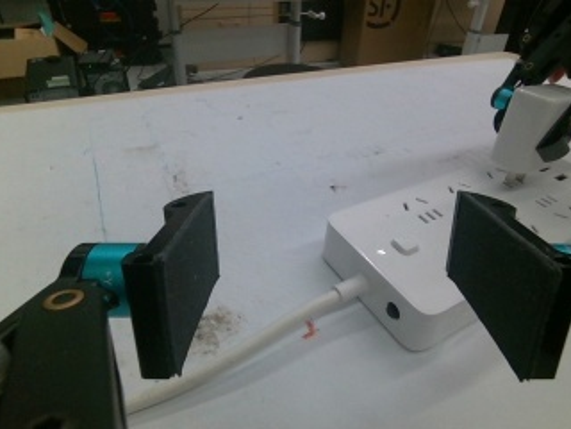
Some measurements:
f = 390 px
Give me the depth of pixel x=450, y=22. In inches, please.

Roughly 106.7 in.

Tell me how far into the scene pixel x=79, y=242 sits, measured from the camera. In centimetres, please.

Roughly 25.5 cm.

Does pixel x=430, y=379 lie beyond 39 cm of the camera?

Nope.

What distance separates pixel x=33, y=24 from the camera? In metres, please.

Roughly 2.259 m.

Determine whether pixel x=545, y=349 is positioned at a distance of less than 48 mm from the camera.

Nope.

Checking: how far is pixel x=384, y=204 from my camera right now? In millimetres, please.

Roughly 244 mm.

